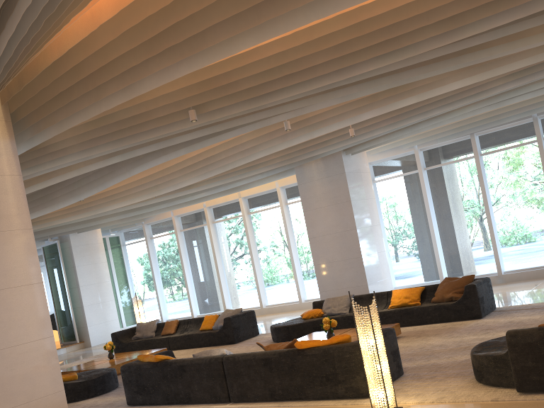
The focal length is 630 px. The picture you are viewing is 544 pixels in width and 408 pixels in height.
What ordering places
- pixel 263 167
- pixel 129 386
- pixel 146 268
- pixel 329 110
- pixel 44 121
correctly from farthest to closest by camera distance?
1. pixel 146 268
2. pixel 263 167
3. pixel 329 110
4. pixel 129 386
5. pixel 44 121

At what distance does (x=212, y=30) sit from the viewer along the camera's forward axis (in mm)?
5649

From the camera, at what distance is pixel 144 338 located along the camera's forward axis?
14773mm

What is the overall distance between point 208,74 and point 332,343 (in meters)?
3.39

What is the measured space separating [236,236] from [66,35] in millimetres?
13198

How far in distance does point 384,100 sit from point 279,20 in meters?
4.63

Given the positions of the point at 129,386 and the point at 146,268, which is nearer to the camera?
the point at 129,386

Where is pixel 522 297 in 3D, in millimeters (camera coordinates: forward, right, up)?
(11500, 4607, -1727)

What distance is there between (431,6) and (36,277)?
16.8 feet

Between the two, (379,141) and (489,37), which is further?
(379,141)

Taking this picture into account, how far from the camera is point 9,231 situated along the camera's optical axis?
22.6 ft

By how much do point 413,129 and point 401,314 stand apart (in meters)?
3.80

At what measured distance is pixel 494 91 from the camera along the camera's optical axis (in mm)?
10204

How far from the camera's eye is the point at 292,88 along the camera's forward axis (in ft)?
25.2

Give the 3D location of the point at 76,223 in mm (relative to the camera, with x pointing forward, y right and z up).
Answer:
(17889, -5590, -559)

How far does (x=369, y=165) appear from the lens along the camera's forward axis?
53.3ft

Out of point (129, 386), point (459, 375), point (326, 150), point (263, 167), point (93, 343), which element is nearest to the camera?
point (459, 375)

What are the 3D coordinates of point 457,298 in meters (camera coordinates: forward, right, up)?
(10.44, 3.10, -1.58)

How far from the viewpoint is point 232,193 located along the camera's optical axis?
17.0m

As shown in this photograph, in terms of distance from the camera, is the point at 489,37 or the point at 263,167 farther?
the point at 263,167

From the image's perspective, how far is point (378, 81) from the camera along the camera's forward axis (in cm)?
810

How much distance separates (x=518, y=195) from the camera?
1433 centimetres

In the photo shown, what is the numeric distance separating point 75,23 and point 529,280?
1159 cm
